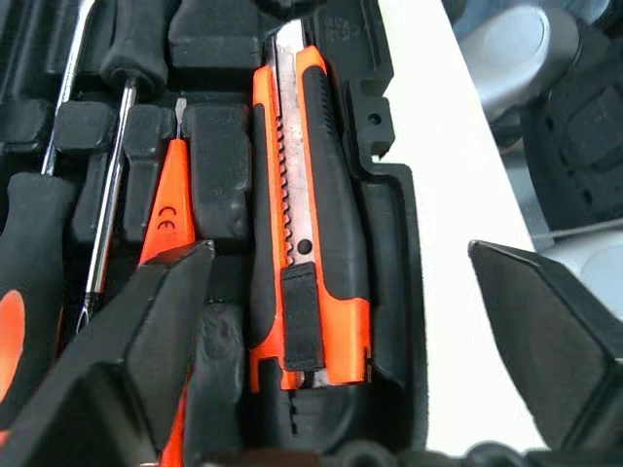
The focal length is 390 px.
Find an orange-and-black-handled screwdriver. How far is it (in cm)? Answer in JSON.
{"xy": [310, 302], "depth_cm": 10.9}
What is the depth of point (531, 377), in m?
0.08
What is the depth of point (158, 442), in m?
0.07
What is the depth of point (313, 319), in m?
0.11
